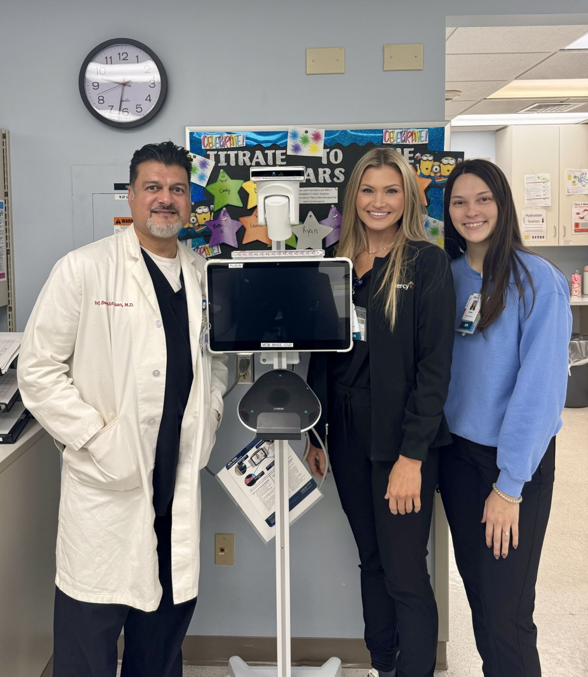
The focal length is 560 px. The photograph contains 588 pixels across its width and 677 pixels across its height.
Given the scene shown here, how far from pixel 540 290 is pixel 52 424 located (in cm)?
131

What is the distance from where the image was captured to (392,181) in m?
1.56

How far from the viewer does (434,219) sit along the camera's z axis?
198cm

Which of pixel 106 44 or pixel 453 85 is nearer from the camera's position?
pixel 106 44

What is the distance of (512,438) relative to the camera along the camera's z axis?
1.40 meters

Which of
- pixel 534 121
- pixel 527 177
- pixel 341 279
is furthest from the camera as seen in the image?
pixel 534 121

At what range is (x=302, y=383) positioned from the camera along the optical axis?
1.51 metres

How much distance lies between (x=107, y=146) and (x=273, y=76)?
64 cm

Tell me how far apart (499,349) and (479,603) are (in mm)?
767

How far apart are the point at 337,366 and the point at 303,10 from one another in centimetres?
126

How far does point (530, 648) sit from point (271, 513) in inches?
30.3

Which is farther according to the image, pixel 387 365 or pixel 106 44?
pixel 106 44

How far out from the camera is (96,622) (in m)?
1.54

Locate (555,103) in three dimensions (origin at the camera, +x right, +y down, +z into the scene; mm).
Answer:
(2570, -2305, 5461)

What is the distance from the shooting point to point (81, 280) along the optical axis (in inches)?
58.5

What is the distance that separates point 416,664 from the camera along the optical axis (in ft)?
5.18

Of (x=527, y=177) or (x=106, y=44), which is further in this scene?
(x=527, y=177)

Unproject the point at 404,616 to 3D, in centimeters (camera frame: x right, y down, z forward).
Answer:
(32, 79, 158)

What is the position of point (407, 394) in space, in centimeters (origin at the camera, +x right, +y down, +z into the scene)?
(31, 15, 152)

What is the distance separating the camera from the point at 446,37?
2.36 m

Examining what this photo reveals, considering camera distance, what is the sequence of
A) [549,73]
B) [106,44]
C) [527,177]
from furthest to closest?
[527,177], [549,73], [106,44]

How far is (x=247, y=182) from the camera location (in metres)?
1.98

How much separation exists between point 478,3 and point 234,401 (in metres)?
1.64
